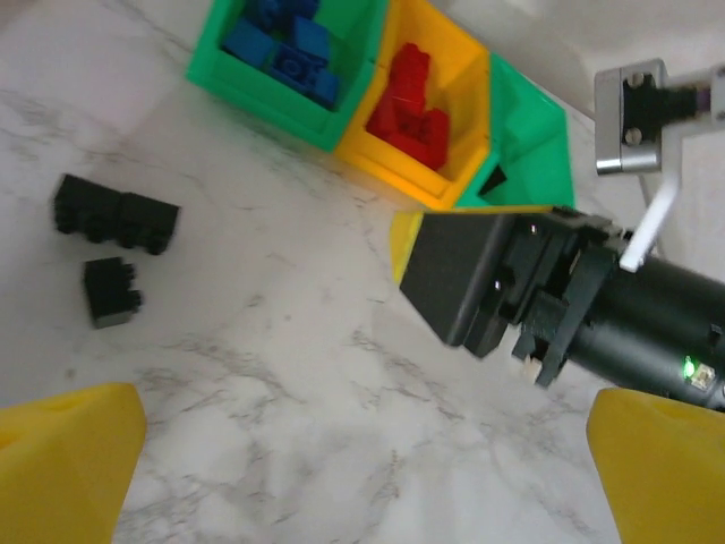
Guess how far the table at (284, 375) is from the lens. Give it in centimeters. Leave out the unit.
30.6

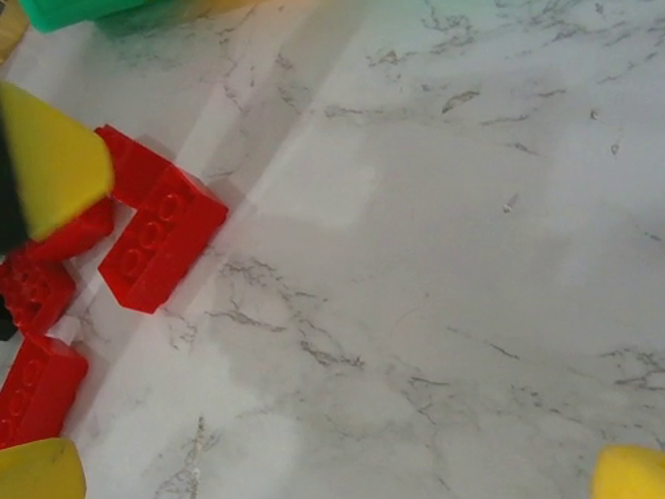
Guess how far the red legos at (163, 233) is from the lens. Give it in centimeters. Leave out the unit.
23.8

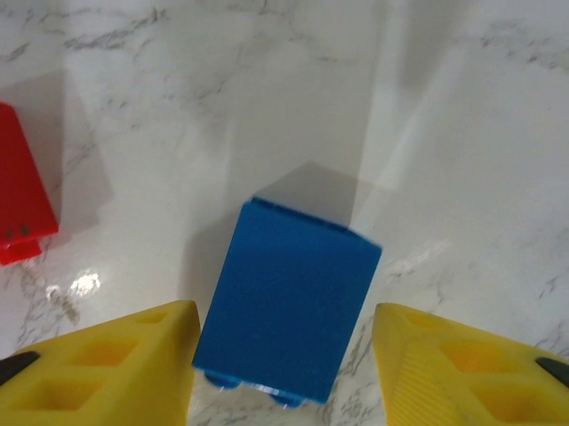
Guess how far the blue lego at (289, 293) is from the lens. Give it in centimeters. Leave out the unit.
7.4

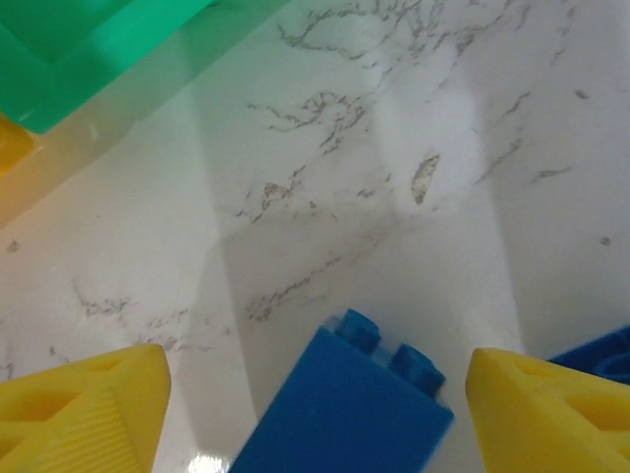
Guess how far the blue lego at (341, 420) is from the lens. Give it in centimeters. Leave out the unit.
8.1

